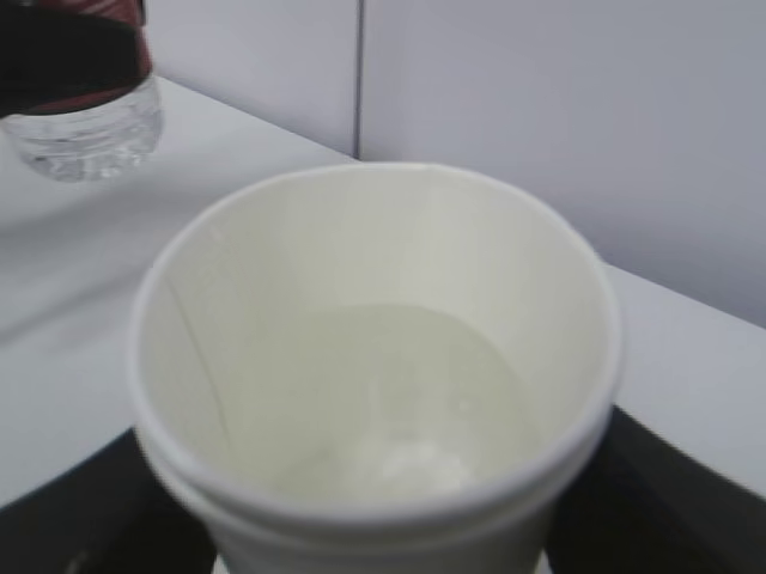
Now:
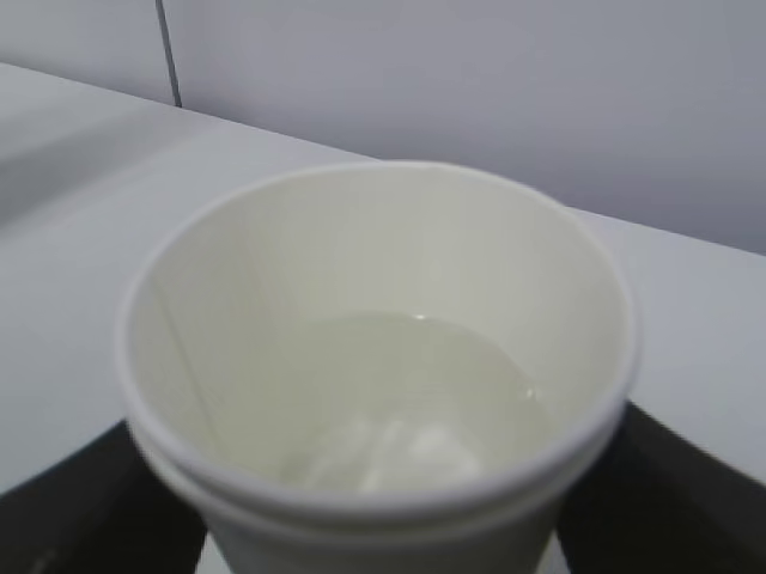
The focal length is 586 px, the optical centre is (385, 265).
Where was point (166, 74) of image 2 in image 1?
[347, 128]
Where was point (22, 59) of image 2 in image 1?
[206, 89]
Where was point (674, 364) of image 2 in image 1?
out of view
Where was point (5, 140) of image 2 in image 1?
[211, 183]
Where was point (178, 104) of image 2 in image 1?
[352, 154]
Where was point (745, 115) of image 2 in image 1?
out of view
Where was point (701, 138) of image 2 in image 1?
out of view
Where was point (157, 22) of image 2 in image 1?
[348, 84]
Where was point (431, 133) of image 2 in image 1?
[603, 221]
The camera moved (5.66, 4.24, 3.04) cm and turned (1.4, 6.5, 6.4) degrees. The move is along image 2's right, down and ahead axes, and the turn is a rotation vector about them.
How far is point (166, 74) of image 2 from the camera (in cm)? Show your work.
Same point in image 1: (347, 128)
Lens distortion: small
Corrected for the turn = (347, 128) rotated by (-1.4, -6.5, -6.4) degrees = (265, 150)
Disparity in x = 265 - 166 = 99 px
Pixels from centre = 265 - 385 = -120 px
Depth = (focal length * move right - pixels from centre * move ahead) / disparity = (586 * 5.66 - (-120) * 3.04) / 99 = (3316.76 - (-364.8)) / 99 = 3681.56 / 99 = 37.2 cm
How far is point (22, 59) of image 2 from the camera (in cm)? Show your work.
Same point in image 1: (206, 89)
Lens distortion: small
Corrected for the turn = (206, 89) rotated by (-1.4, -6.5, -6.4) degrees = (113, 123)
Disparity in x = 113 - 22 = 91 px
Pixels from centre = 113 - 385 = -272 px
Depth = (focal length * move right - pixels from centre * move ahead) / disparity = (586 * 5.66 - (-272) * 3.04) / 91 = (3316.76 - (-826.88)) / 91 = 4143.64 / 91 = 45.5 cm
